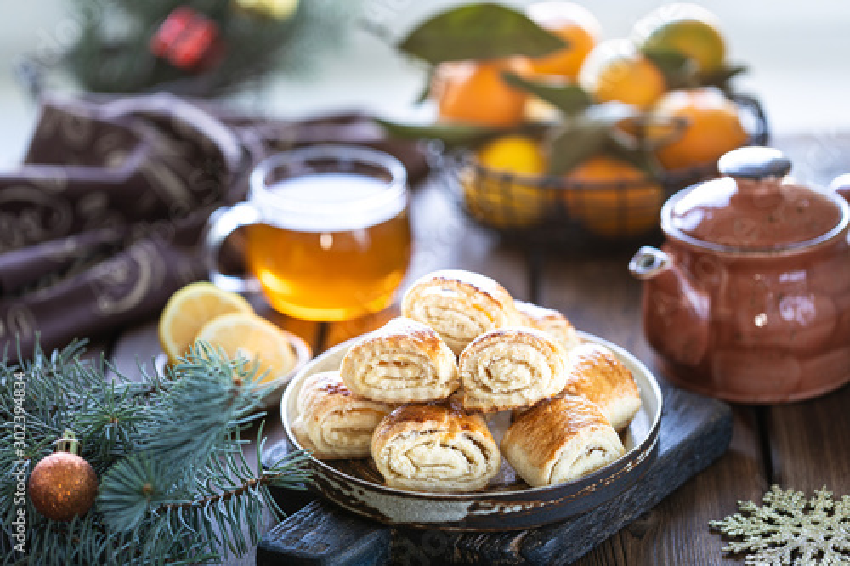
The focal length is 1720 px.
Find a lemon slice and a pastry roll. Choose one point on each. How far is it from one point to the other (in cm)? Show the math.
Lemon slice: at (252, 342), depth ≈ 104.4 cm
Pastry roll: at (436, 449), depth ≈ 87.0 cm
Gap in the image plane ≈ 12.0 cm
Depth gap = 104.4 - 87.0 = 17.4 cm
Distance = sqrt(gap in the image plane^2 + depth gap^2) = sqrt(12.0^2 + 17.4^2) = 21.1 cm
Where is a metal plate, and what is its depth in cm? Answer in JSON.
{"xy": [502, 490], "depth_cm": 89.1}
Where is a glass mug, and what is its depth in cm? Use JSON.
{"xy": [320, 232], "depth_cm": 110.5}
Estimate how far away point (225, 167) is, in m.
1.252
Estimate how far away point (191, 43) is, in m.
1.420
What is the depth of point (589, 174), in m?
1.172
